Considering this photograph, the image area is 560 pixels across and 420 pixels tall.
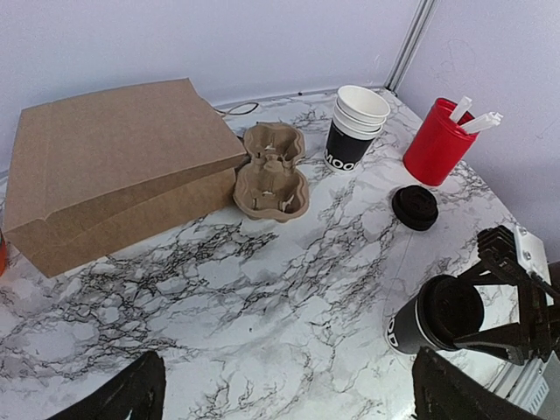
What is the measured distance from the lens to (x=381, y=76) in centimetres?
79.7

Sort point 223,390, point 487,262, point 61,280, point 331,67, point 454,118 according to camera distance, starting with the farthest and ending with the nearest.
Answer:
point 331,67 → point 454,118 → point 61,280 → point 223,390 → point 487,262

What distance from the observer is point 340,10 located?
1.809 feet

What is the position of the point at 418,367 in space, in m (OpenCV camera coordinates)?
(0.047, 0.053, 0.088)

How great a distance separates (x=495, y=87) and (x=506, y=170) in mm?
216

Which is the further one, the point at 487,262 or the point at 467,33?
the point at 467,33

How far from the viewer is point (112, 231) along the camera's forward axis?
33.3 centimetres

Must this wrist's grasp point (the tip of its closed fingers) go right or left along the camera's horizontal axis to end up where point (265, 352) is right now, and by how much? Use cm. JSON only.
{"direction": "left", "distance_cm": 2.5}

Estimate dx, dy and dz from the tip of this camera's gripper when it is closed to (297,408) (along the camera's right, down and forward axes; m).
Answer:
(0.014, 0.169, 0.199)

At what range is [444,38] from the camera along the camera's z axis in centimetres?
63.4

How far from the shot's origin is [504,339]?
19.4 centimetres

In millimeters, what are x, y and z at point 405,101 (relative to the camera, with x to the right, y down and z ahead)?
(381, -363, 838)

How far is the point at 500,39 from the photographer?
499 mm

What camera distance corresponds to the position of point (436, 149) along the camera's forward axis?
0.50 m

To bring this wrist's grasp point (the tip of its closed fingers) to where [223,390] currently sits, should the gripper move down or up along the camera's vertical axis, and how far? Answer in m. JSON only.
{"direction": "down", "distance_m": 0.145}

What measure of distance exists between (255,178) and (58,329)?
0.36 m

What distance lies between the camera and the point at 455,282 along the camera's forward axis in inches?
11.25

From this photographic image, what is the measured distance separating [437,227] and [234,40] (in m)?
0.53

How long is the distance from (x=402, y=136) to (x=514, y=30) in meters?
0.41

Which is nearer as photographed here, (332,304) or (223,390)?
(223,390)

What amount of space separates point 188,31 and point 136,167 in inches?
12.08

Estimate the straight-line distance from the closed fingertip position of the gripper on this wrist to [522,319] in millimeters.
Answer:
229

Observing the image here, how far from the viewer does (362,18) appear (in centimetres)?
59.4

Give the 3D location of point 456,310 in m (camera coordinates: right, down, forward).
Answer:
(0.182, 0.101, 0.268)

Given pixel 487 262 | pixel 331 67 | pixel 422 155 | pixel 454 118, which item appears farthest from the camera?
pixel 331 67

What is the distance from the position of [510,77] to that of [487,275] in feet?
1.87

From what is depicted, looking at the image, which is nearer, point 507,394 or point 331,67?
point 507,394
